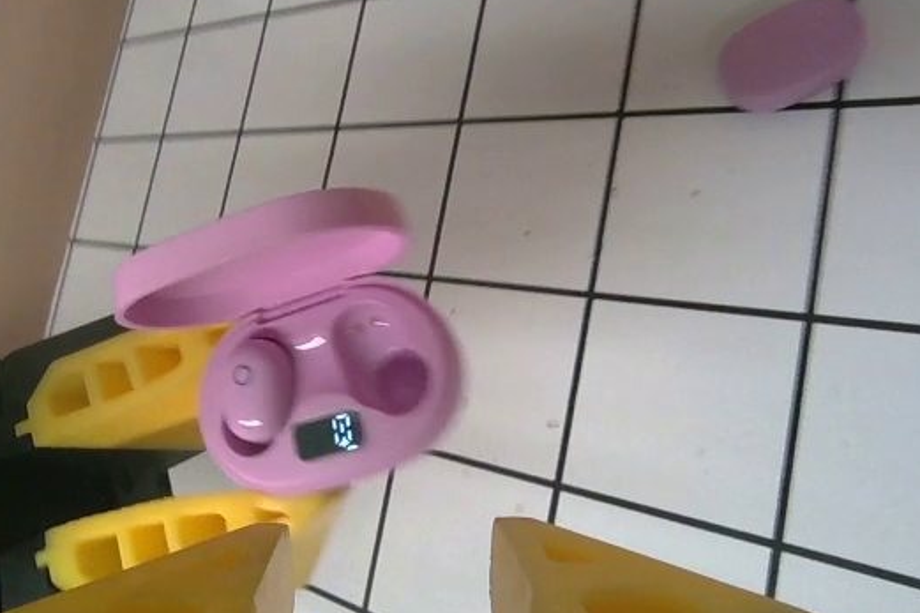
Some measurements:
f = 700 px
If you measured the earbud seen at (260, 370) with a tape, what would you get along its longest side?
2.1 cm

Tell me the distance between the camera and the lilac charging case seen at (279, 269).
14.5 cm

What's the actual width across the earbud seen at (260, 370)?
1.4 cm

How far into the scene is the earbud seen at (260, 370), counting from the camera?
14.5 cm

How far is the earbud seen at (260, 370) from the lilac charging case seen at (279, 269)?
2.1 cm

